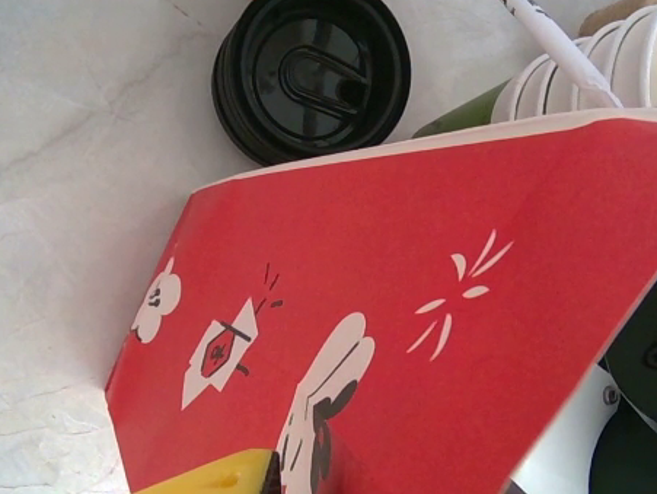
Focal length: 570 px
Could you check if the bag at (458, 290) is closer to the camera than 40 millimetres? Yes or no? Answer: no
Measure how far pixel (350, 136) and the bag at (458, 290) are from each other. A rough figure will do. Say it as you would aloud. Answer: two hundred twenty-three millimetres
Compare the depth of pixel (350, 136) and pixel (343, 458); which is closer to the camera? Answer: pixel (343, 458)
